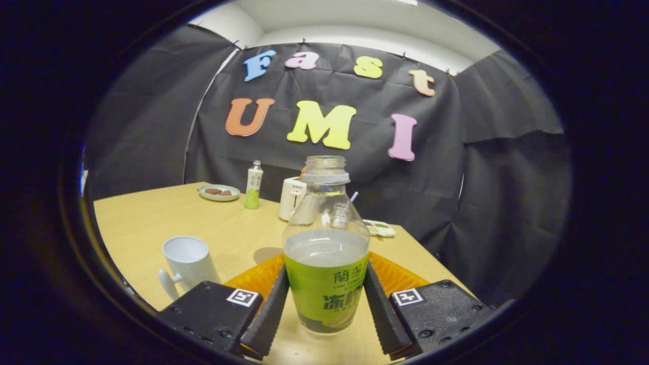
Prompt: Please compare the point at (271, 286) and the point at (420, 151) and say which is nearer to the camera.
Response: the point at (271, 286)

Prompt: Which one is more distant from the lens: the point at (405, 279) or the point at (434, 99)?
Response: the point at (434, 99)

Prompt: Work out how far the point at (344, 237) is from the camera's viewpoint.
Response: 90 mm

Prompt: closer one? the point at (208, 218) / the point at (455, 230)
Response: the point at (208, 218)

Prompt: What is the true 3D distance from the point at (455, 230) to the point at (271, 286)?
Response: 1033 mm

